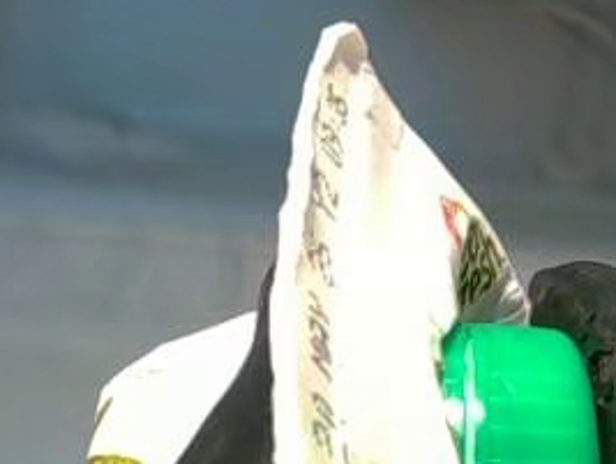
Question: Depth reading at the spot at pixel column 577, row 54 in millimeters?
Answer: ~455 millimeters

Question: How far does the spot at pixel column 441, row 342 sit from the spot at pixel column 361, row 365 in millimeters?
Answer: ~10 millimeters

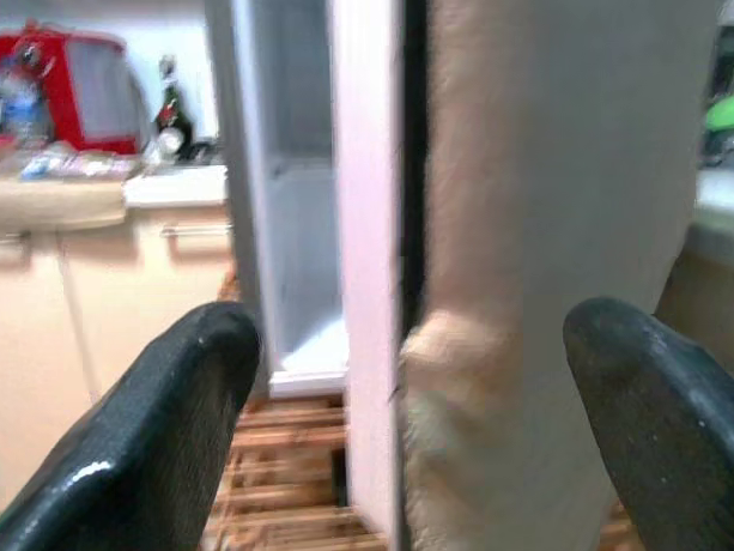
Question: Depth reading at the spot at pixel column 74, row 44 in millimeters?
Answer: ~992 millimeters

Question: How far does the spot at pixel column 74, row 44 sit from the spot at pixel column 213, row 480 in millimeters?
Answer: ~1187 millimeters

